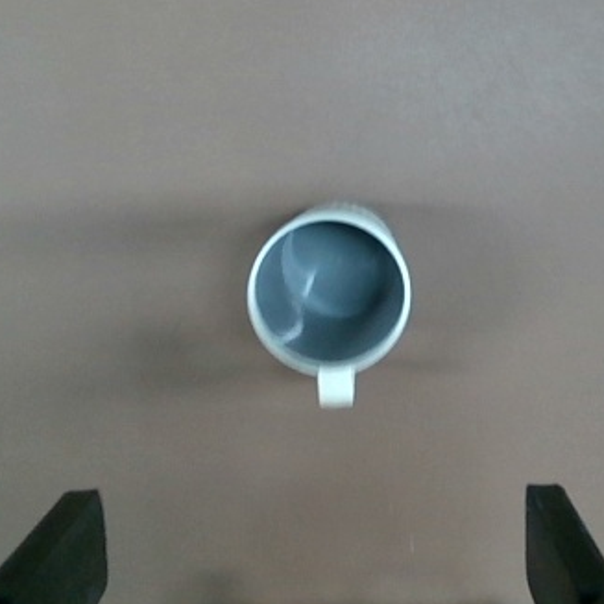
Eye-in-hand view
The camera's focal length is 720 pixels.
Q1. Distance the end effector must still advance to come level with the cup near (x=327, y=283)? [centimeters]
A1. around 29.2 cm

